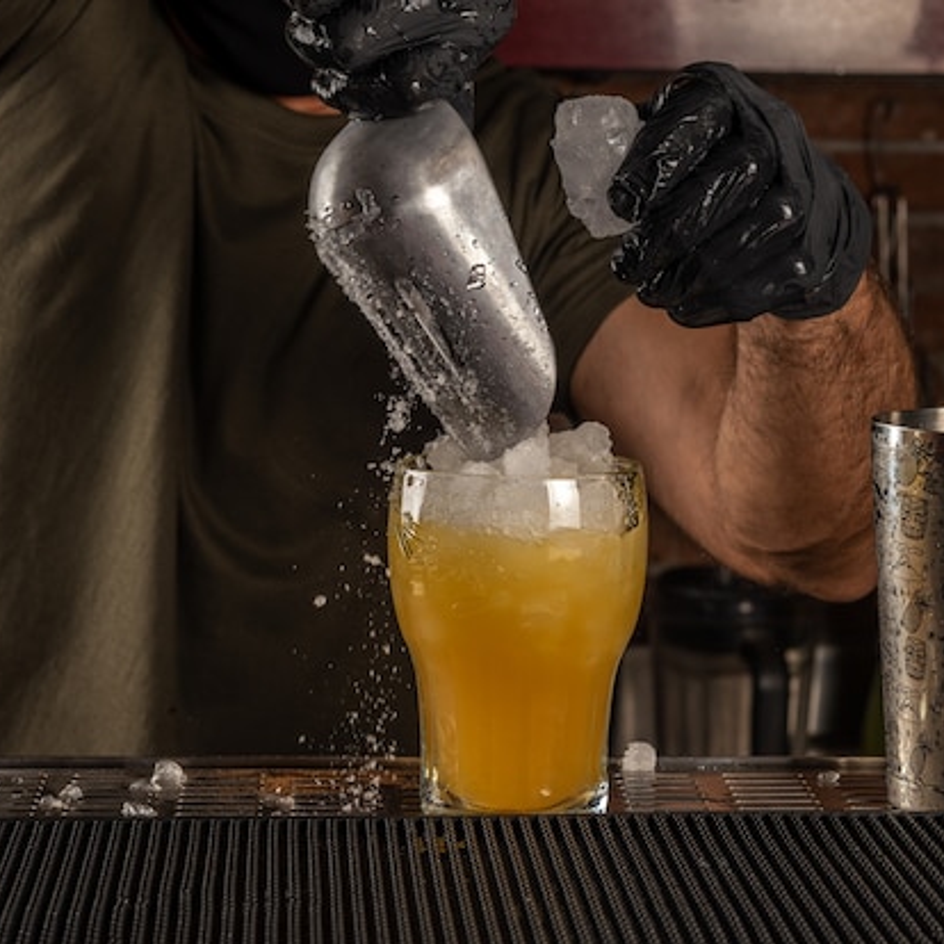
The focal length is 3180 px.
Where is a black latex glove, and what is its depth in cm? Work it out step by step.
Location: (735, 206)
Edge pixels: (644, 108), (831, 311)
Size in the image = √((831 - 644)² + (311 - 108)²) = 276 px
Actual size ≈ 10.8 cm
Depth = focal length · actual size / size in the image = 3180 · 10.8 / 276 = 124.4 cm
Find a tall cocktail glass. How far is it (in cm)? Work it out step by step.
Location: (516, 625)
Edge pixels: (511, 808), (521, 479)
Size in the image = √((521 - 511)² + (808 - 479)²) = 329 px
Actual size ≈ 12.3 cm
Depth = focal length · actual size / size in the image = 3180 · 12.3 / 329 = 118.9 cm
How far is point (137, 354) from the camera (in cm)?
175.3
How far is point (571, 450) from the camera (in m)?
1.192
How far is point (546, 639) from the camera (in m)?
1.185
